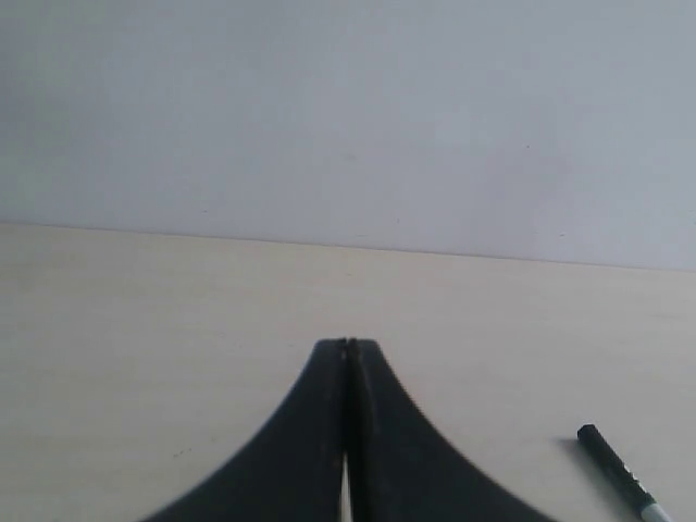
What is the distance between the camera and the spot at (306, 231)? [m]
0.689m
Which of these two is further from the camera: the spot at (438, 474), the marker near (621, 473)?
the marker near (621, 473)
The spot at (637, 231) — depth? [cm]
75.3cm
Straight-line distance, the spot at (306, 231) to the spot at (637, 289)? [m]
0.443m
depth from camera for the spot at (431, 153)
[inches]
25.9in
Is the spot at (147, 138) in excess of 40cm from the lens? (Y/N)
Y
